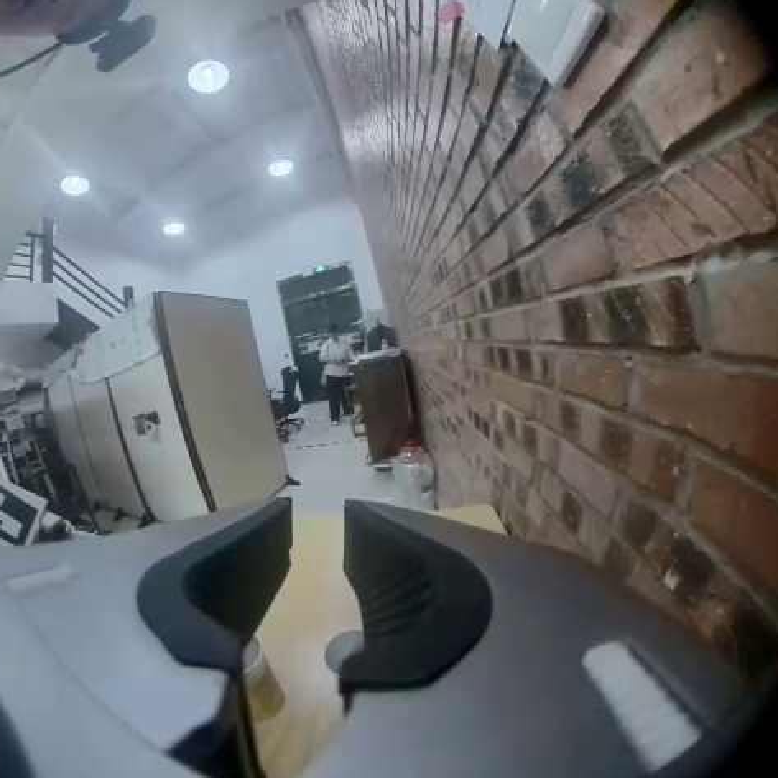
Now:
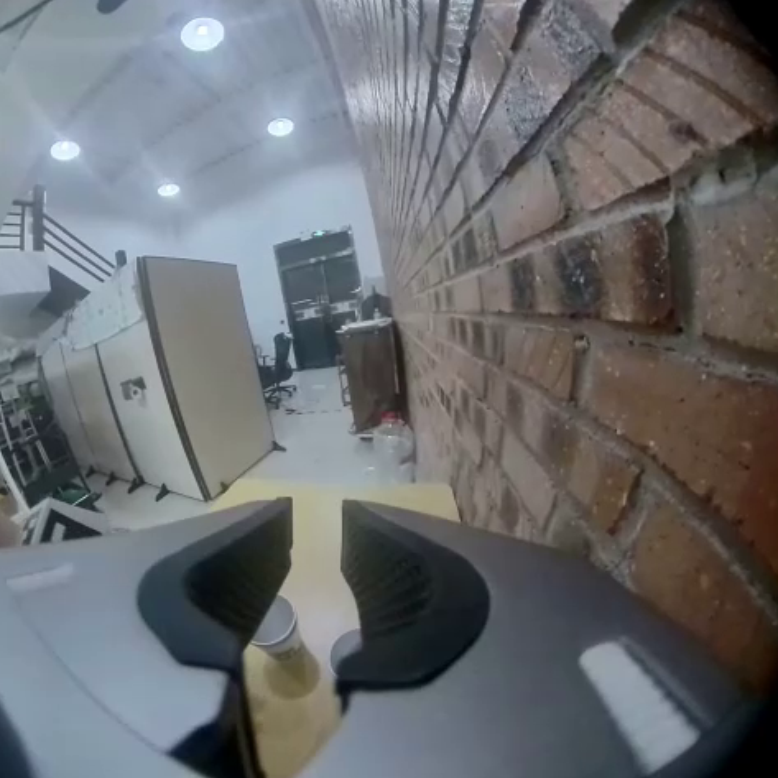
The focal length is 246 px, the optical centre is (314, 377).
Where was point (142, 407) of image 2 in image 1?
[155, 442]
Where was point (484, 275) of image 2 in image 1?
[531, 310]
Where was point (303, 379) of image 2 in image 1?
[309, 411]
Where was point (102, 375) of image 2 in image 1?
[113, 409]
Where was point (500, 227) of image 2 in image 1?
[551, 272]
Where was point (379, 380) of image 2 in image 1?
[393, 409]
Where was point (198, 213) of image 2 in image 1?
[202, 250]
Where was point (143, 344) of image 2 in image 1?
[158, 378]
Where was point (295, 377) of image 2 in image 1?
[302, 410]
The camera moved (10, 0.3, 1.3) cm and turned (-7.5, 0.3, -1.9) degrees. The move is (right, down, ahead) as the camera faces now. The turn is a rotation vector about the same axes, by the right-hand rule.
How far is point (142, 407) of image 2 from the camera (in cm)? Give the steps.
Match in image 1: (155, 442)
Lens distortion: too large to triangulate
Depth ~ 166.5 cm
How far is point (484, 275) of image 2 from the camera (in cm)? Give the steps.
Match in image 1: (531, 310)
Lens distortion: too large to triangulate
Depth ~ 24.4 cm
